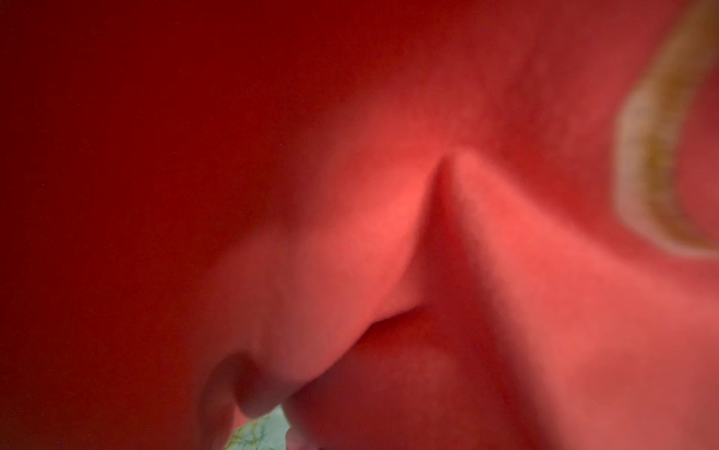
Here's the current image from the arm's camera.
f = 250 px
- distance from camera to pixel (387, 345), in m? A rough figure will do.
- 0.08 m
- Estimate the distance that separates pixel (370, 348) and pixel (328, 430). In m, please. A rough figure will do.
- 0.03 m
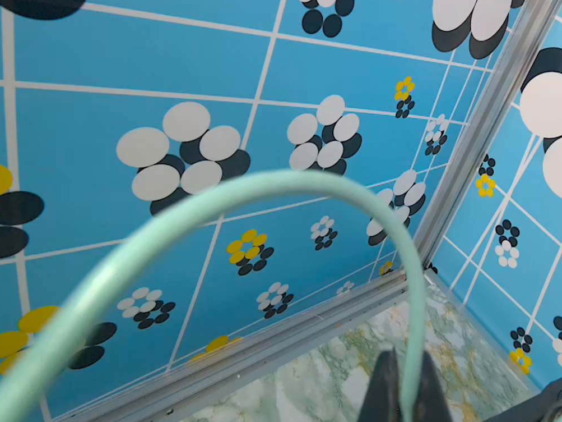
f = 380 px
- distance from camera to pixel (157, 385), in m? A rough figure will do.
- 0.53 m
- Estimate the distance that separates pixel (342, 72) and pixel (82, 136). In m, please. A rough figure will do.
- 0.22 m
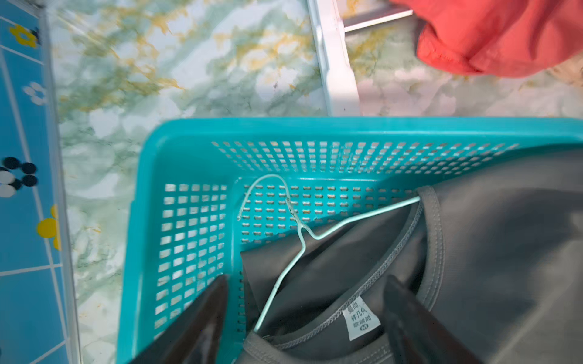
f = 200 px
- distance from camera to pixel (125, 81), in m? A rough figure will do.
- 0.28 m
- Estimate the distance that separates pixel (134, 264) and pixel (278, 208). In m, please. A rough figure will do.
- 0.14 m
